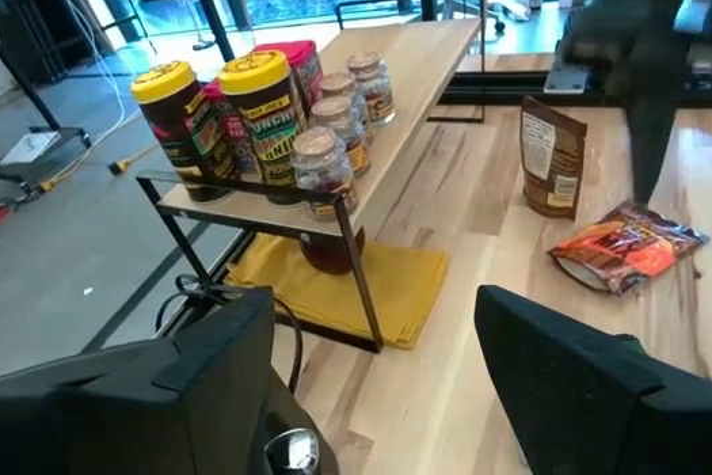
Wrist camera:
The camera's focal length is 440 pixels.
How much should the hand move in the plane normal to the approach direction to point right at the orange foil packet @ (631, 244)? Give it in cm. Shift 27.2 centimeters right and 9.1 centimeters down.
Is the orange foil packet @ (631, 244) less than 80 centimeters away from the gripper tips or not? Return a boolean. true
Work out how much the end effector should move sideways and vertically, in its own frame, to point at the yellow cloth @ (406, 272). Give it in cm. Move the gripper 7.1 centimeters right and 13.6 centimeters down.
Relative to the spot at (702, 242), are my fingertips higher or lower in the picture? The fingertips are lower in the picture.
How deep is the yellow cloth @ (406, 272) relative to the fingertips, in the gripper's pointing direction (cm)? That'd be 31.9 centimeters.
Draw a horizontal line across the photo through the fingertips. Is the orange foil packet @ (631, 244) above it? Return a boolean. True.
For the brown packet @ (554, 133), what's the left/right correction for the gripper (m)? 0.203 meters right, approximately.
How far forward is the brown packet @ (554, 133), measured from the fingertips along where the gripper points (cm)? 32.3 centimeters along the approach axis.
